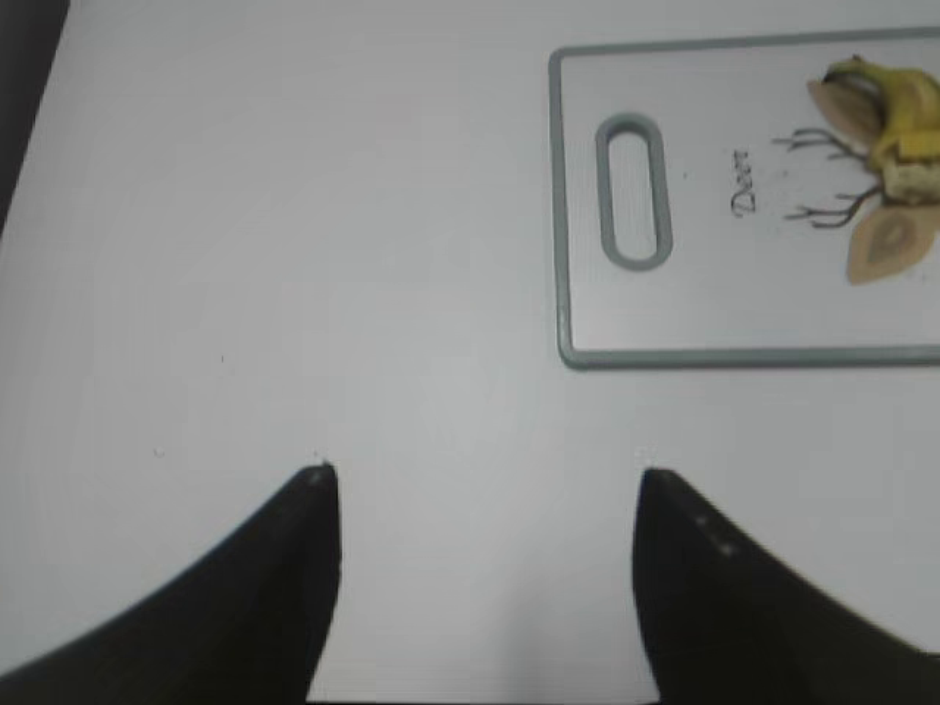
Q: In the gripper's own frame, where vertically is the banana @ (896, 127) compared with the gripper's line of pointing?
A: 35 mm up
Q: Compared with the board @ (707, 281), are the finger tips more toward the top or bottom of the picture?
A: bottom
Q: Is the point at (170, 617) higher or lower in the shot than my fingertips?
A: lower
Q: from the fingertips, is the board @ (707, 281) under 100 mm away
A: no
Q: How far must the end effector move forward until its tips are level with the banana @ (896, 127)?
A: 336 mm
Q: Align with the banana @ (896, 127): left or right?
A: right
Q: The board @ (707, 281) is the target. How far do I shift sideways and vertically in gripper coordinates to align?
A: 129 mm right, 47 mm down
